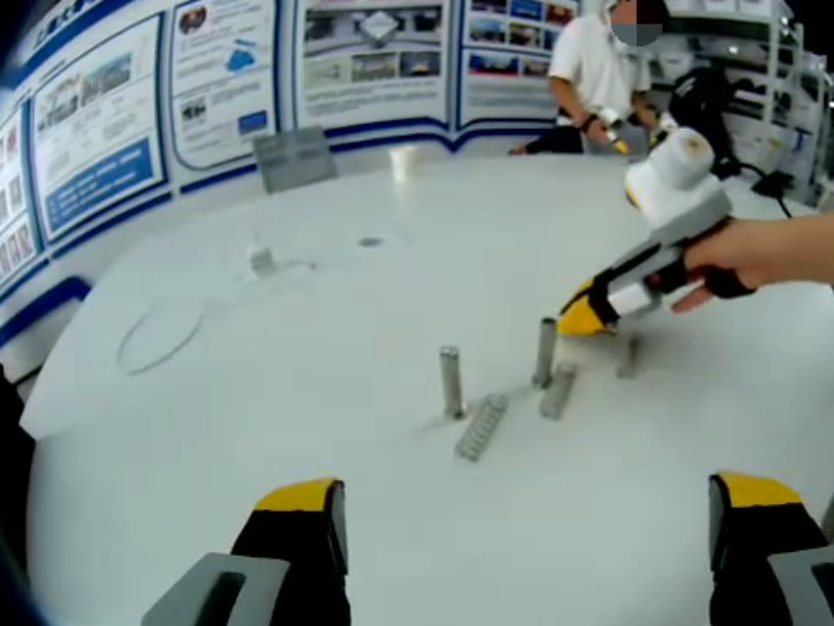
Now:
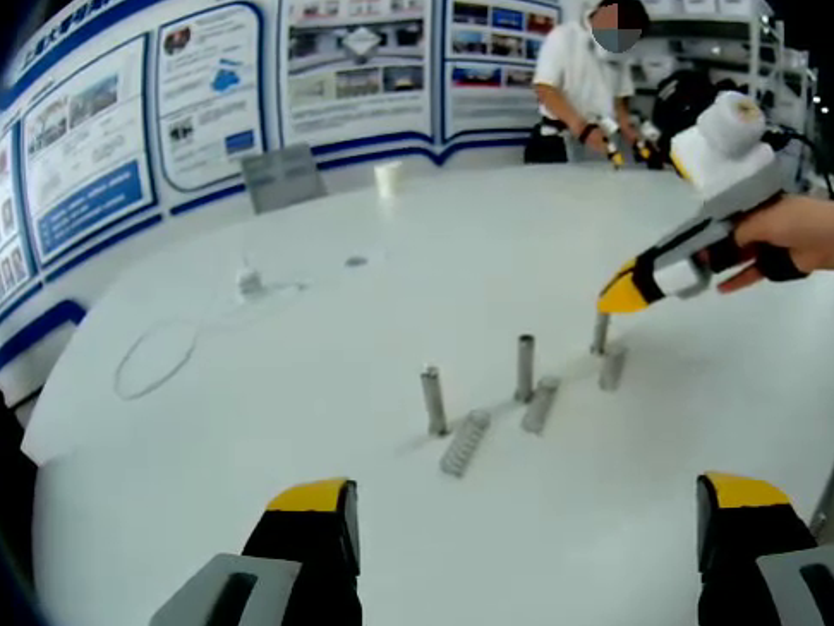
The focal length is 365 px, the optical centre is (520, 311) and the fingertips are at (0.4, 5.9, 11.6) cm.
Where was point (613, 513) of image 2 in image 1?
[629, 504]
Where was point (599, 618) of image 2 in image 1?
[610, 612]
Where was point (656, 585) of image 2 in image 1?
[665, 579]
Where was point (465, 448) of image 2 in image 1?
[481, 432]
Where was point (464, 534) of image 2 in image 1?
[478, 521]
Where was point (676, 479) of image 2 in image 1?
[692, 472]
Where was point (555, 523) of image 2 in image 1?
[571, 513]
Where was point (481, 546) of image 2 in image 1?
[496, 534]
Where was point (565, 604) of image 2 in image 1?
[577, 597]
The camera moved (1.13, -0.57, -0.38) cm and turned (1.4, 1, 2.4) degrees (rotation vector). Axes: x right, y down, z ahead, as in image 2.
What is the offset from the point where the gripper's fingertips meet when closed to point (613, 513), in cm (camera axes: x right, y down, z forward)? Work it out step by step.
Same point in image 1: (629, 504)
Lens distortion: too large to triangulate
Depth by eye ≈ 19.6 cm
Right of the camera ≈ 5.7 cm
Down from the camera ≈ 12.6 cm
Offset = (right, down, depth) - fingertips = (5.7, 12.6, 19.6) - (0.4, 5.9, 11.6) = (5.3, 6.7, 8.0) cm
Between the fingers? no
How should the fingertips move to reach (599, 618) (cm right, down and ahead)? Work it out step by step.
Same point in image 1: (610, 612)
Lens distortion: too large to triangulate
Depth by eye ≈ 13.7 cm
Right of the camera ≈ 4.1 cm
Down from the camera ≈ 16.1 cm
Offset = (right, down, depth) - fingertips = (4.1, 16.1, 13.7) - (0.4, 5.9, 11.6) = (3.7, 10.2, 2.1) cm
Between the fingers? no
